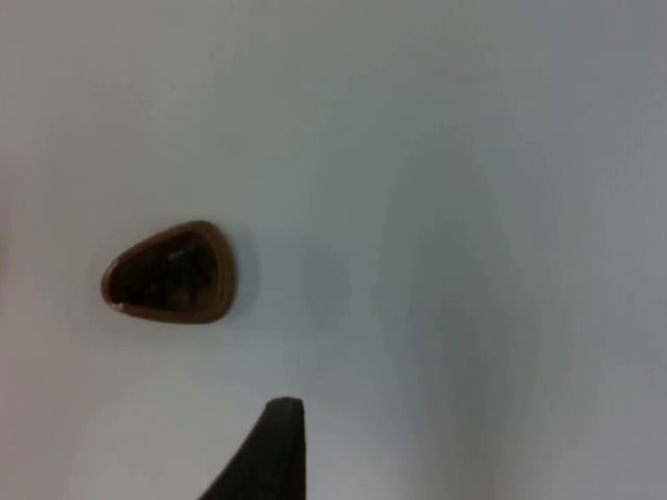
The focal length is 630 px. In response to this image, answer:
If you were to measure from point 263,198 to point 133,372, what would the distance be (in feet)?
0.515

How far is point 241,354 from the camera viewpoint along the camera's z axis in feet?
1.476

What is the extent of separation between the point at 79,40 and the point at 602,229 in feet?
1.440

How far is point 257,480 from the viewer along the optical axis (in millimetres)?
88

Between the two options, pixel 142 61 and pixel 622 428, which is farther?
pixel 142 61

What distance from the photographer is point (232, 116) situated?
501 mm

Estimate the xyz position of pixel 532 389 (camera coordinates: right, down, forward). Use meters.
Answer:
(0.133, 0.081, 0.426)

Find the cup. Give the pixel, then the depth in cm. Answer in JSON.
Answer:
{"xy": [169, 273], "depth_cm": 45.9}

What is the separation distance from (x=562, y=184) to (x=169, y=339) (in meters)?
0.304

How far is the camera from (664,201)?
452 mm

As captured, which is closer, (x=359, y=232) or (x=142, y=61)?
(x=359, y=232)

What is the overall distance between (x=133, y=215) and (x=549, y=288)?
1.014 feet

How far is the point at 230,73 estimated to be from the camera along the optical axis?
1.677 ft

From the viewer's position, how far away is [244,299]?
0.460 meters

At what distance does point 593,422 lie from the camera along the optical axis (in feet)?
1.367

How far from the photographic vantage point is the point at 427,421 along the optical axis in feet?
1.399

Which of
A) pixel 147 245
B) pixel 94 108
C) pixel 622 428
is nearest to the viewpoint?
pixel 622 428

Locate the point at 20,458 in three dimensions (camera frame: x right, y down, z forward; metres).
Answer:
(-0.217, 0.133, 0.445)
